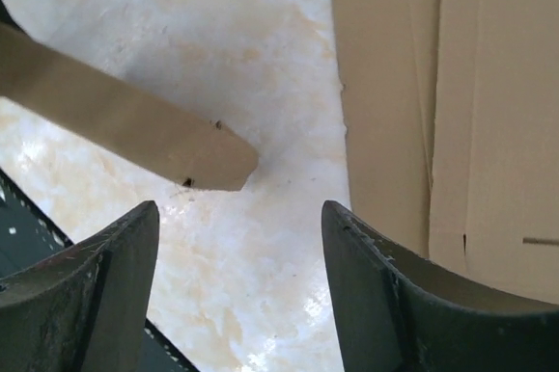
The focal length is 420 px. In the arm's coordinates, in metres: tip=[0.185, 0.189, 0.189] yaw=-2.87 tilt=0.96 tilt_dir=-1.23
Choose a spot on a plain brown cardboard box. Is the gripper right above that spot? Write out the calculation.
Plain brown cardboard box: pixel (545, 207)
Going straight down, the gripper lands at: (263, 199)
Offset right in the picture ≈ 0.204 m
Offset up in the picture ≈ -0.004 m
Picture right, in the arm's axes = (cos(yaw), sin(yaw)) = (cos(-2.87), sin(-2.87)) = (-0.963, -0.268)
Picture up, in the arm's axes = (-sin(yaw), cos(yaw)) = (0.268, -0.963)
Move = offset right * picture right + offset up * picture up = 0.204 * (-0.963, -0.268) + (-0.004) * (0.268, -0.963) = (-0.198, -0.051) m
New position = tip + move = (0.185, 0.189) + (-0.198, -0.051) = (-0.013, 0.138) m
Length of the move = sqrt((-0.198)^2 + (-0.051)^2) = 0.204 m
Lined up (within 0.02 m)? 0.204 >= 0.02, so no
